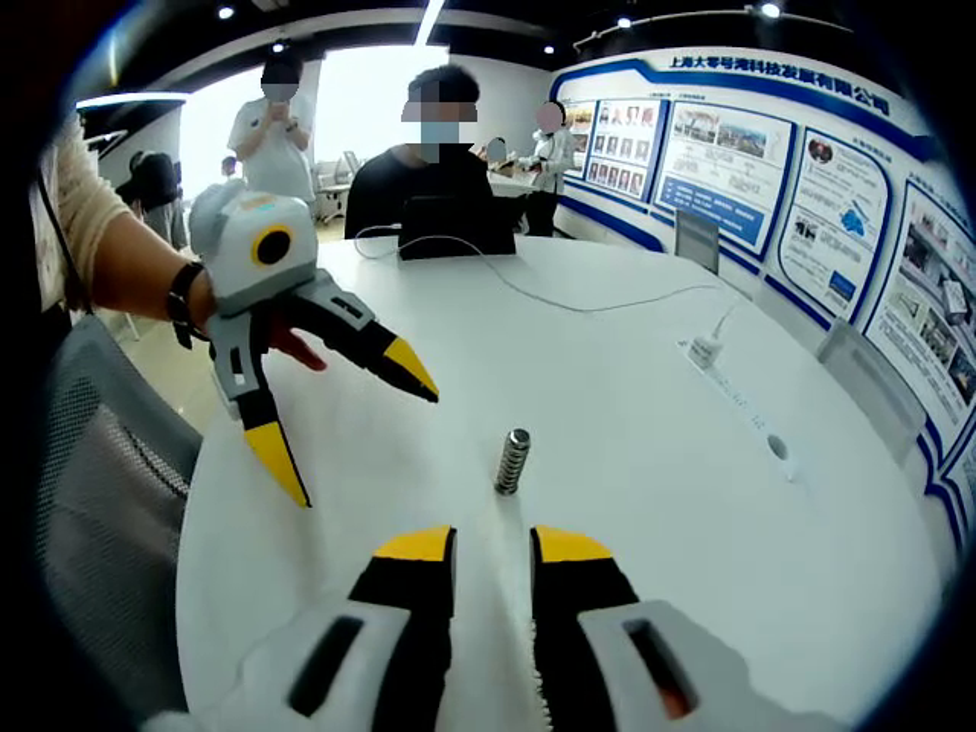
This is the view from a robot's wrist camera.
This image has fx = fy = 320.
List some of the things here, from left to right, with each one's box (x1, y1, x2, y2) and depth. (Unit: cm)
1. black laptop: [398, 195, 517, 261]; 51.6 cm
2. metal spring: [494, 429, 531, 496]; 17.8 cm
3. wall poster board: [563, 101, 596, 178]; 276.7 cm
4. wall poster board: [586, 99, 666, 201]; 238.0 cm
5. gray mesh chair: [676, 209, 720, 274]; 149.4 cm
6. white power adapter: [688, 300, 738, 369]; 36.0 cm

